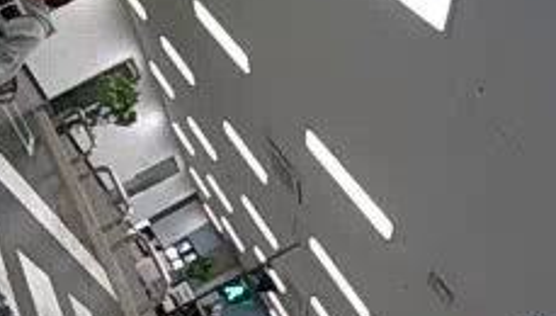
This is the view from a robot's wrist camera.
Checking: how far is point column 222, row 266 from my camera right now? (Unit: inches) It's about 329.4 in away.
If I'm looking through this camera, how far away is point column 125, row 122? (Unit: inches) Close to 321.4 in.
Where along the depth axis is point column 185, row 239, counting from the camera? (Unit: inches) Roughly 325.9 in.
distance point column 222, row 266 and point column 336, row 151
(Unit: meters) Roughly 4.244 m in a straight line.
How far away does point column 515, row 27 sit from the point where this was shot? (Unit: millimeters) I'd say 2491 mm.
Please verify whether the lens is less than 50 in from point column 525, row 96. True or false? False
